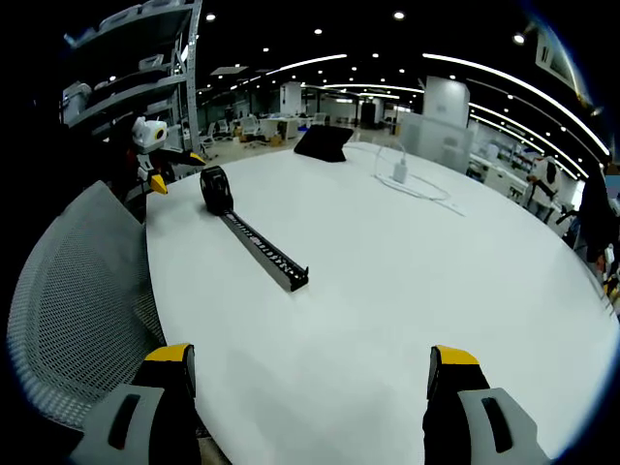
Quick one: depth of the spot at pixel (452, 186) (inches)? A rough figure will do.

23 in

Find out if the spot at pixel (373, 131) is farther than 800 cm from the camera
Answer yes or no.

No

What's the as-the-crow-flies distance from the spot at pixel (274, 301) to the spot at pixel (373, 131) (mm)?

5795 mm

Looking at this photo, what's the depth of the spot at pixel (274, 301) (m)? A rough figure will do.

0.21 m

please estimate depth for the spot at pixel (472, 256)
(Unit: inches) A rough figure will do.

11 in

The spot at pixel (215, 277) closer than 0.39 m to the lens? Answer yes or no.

Yes

